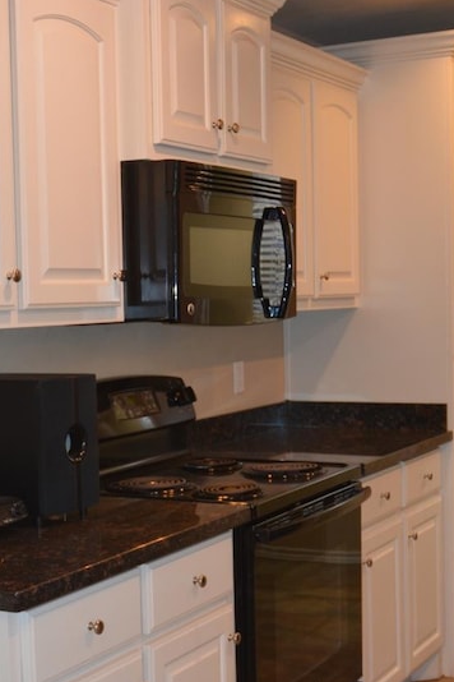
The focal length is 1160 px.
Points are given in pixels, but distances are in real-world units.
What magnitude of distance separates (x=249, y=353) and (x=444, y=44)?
1.29m

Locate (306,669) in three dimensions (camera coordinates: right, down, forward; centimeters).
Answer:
(21, 88, 309)

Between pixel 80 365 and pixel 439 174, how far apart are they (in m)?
1.67

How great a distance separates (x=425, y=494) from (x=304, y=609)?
114 centimetres

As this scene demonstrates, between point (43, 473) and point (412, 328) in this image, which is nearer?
point (43, 473)

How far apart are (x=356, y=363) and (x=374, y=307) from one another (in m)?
0.22

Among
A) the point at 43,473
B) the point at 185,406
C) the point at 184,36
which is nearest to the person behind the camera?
the point at 43,473

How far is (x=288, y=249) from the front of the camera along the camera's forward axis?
3550 millimetres

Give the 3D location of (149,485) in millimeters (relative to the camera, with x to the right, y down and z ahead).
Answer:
(-206, 388, 3095)

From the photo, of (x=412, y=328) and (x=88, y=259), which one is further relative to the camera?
(x=412, y=328)

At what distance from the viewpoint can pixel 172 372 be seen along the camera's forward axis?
12.4 ft

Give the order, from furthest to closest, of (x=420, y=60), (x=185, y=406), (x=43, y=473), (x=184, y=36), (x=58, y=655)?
(x=420, y=60), (x=185, y=406), (x=184, y=36), (x=43, y=473), (x=58, y=655)

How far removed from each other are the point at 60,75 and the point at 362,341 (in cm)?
207

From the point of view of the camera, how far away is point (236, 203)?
10.7 ft

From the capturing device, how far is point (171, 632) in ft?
8.29

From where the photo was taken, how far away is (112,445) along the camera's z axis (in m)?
3.25

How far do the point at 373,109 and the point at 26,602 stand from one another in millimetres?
2825

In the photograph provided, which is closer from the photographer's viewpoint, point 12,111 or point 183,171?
point 12,111

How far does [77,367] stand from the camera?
327cm

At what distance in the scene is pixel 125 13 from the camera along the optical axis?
291 cm

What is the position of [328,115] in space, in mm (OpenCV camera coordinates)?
(352, -784, 4121)

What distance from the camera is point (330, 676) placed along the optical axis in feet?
10.6

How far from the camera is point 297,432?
438 centimetres
